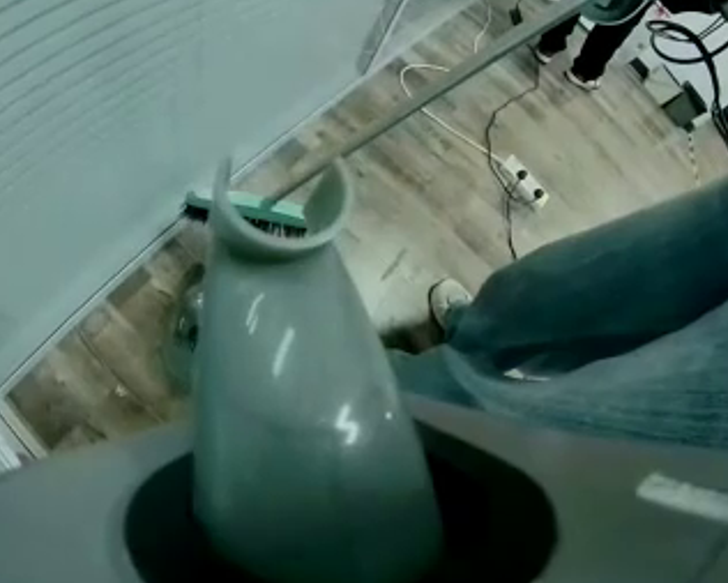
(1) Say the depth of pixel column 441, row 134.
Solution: Estimated at 103.6 cm.
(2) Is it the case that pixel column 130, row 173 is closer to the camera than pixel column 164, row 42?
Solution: nope
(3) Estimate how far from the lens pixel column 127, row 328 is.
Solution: Its depth is about 60.5 cm.
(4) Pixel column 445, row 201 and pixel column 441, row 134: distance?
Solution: Somewhere around 24.9 cm.
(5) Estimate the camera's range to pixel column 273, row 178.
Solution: It's about 78.5 cm away.
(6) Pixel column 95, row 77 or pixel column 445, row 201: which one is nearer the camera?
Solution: That would be pixel column 95, row 77.
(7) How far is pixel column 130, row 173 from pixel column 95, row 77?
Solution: Roughly 20.4 cm.
